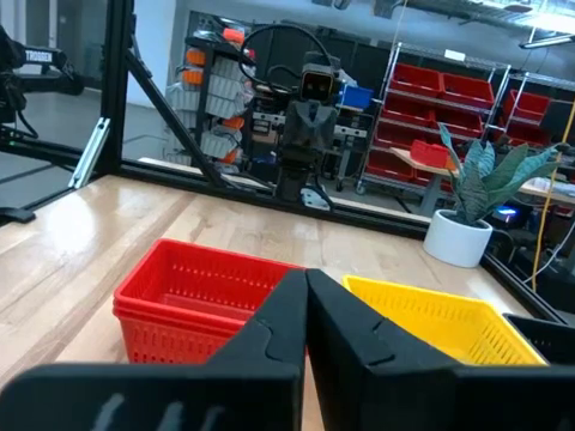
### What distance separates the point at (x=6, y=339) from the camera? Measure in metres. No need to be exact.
0.30 metres

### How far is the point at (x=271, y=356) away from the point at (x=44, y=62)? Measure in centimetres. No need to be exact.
76 centimetres

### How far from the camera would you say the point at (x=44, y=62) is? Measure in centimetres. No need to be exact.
64 centimetres

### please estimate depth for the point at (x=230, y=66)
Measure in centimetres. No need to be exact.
255 centimetres

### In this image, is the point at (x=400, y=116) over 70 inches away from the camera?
Yes

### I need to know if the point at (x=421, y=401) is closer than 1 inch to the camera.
No

